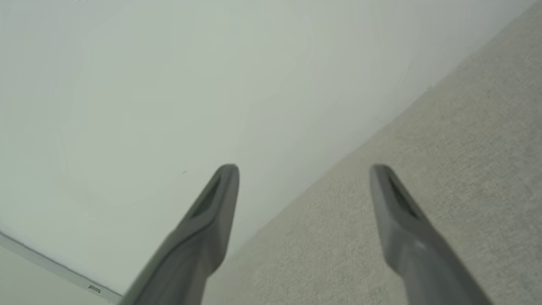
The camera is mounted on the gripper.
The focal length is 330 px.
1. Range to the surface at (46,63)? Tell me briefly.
Approximately 0.680 meters.
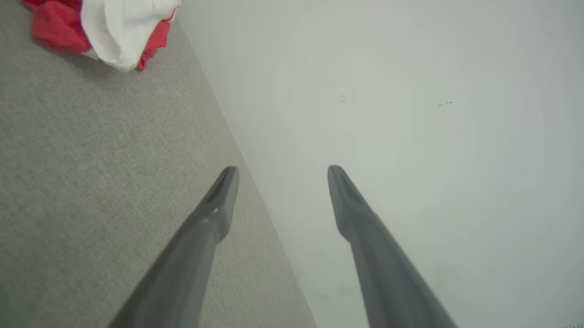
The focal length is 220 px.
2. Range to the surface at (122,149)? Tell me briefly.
Approximately 0.184 meters.
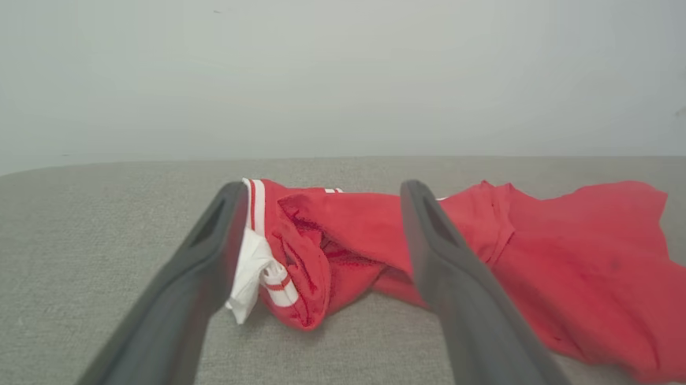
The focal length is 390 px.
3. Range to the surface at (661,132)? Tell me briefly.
Approximately 0.728 meters.
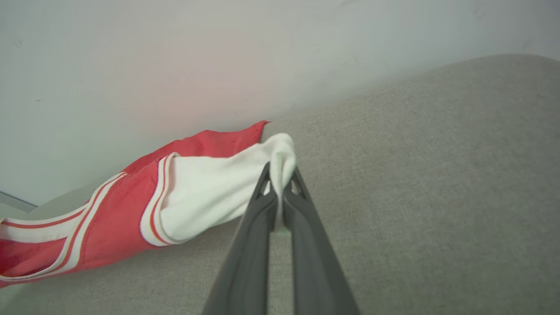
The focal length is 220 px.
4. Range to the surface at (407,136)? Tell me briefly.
Approximately 0.215 meters.
